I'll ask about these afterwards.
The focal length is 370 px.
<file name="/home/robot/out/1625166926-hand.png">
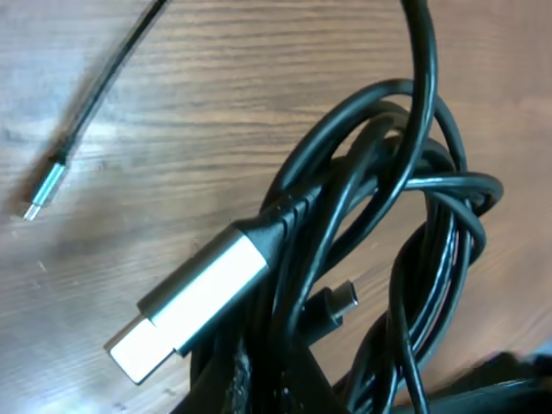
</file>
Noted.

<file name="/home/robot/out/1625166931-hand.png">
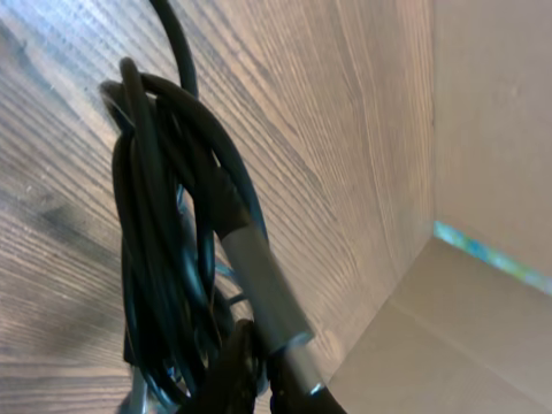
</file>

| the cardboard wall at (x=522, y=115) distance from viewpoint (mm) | 510 |
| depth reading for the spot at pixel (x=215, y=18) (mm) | 255 |
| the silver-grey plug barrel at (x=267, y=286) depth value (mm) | 83 |
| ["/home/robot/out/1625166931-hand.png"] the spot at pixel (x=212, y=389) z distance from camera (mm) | 61 |
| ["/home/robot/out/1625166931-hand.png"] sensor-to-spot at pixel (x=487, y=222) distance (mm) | 779 |
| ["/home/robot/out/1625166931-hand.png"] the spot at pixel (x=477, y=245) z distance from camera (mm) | 882 |
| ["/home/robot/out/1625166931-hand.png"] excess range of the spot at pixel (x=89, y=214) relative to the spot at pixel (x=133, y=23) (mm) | 34 |
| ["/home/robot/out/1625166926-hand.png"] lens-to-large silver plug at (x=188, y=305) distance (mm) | 74 |
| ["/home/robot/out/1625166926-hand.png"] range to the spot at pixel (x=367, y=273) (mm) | 377 |
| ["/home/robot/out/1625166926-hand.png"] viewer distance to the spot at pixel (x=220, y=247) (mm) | 77 |
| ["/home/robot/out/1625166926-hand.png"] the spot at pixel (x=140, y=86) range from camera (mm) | 239 |
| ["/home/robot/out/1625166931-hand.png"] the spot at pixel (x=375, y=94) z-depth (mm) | 454 |
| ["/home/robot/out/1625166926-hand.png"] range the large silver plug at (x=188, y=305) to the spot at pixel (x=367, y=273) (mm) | 326 |
